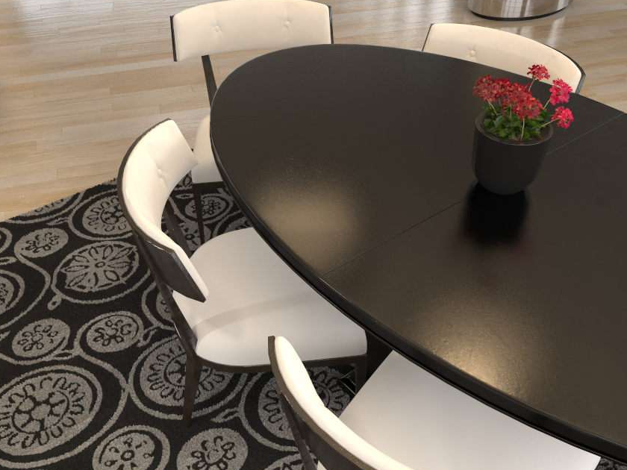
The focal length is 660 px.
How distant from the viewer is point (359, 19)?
15.4ft

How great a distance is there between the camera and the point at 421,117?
6.61 ft

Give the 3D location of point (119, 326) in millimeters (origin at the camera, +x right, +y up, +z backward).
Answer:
(-703, -331, -2368)

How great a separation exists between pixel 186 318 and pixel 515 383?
3.28ft

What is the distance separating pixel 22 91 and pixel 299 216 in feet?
9.46

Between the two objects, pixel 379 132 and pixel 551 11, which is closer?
pixel 379 132

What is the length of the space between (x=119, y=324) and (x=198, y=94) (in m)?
1.84

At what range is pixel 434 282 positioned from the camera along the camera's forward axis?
1437 millimetres

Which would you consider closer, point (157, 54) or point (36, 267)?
point (36, 267)

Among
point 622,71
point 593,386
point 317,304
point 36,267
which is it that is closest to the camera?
point 593,386

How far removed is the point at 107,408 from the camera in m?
2.08

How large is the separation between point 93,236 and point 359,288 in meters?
1.71

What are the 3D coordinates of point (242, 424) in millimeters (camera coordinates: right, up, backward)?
(-224, -598, -2039)

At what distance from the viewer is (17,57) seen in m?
4.23

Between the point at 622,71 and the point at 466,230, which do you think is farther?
the point at 622,71

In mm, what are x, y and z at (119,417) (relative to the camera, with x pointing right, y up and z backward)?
(-616, -578, -2056)

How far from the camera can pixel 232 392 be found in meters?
2.13

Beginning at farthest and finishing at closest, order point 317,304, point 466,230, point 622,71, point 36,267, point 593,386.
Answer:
point 622,71
point 36,267
point 317,304
point 466,230
point 593,386

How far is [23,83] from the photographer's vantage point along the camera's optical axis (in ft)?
13.0

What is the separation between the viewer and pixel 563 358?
1264mm

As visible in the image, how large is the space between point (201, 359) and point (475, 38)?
1.54 metres

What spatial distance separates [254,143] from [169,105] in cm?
199

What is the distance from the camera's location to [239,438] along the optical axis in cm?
200
